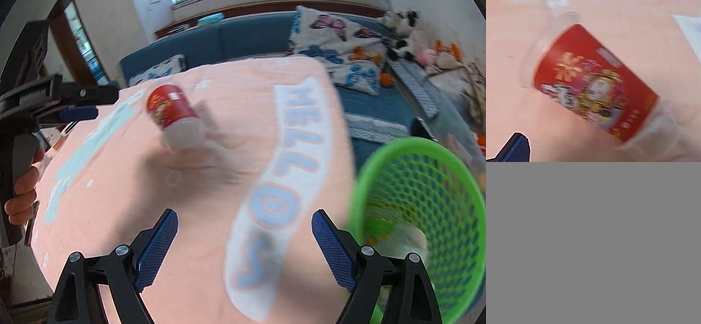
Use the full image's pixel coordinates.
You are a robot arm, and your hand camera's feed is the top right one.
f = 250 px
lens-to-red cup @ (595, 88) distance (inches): 8.0
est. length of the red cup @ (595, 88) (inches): 4.1
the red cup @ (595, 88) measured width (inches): 2.5
